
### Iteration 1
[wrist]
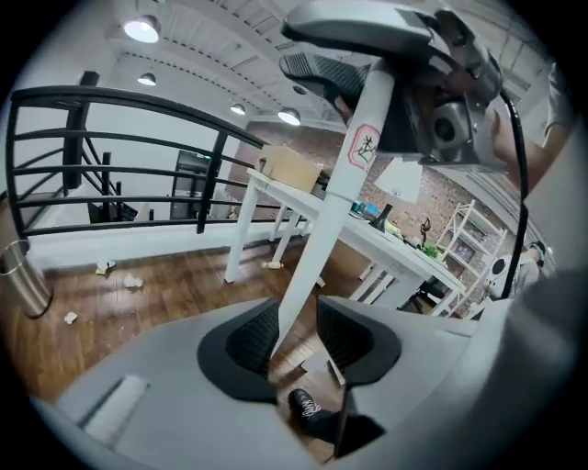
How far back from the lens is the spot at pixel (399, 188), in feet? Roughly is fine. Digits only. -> 2
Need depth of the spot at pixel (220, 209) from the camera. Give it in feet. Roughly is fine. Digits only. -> 20

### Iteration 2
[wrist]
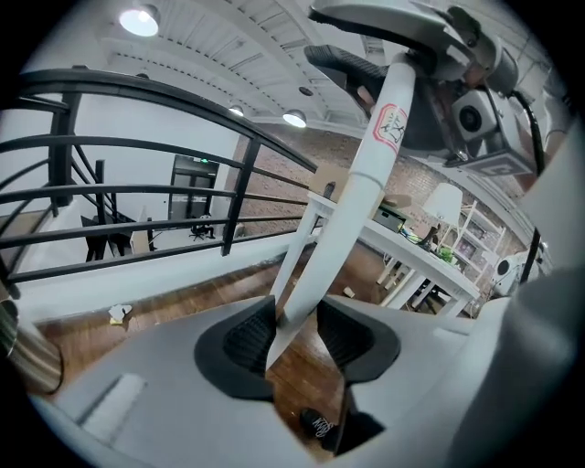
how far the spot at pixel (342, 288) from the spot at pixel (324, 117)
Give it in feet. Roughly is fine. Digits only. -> 14
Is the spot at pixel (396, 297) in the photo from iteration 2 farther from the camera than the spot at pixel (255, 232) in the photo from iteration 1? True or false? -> false
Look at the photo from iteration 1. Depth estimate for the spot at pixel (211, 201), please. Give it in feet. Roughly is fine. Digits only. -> 3
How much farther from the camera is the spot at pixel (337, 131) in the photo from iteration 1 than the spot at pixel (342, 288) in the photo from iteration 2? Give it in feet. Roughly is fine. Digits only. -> 6
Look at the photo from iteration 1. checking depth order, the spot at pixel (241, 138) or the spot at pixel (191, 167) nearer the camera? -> spot at pixel (241, 138)
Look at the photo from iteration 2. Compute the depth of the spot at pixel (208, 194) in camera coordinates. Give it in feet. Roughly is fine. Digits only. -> 2
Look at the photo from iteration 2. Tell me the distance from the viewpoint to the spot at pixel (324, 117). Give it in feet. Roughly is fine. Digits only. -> 10
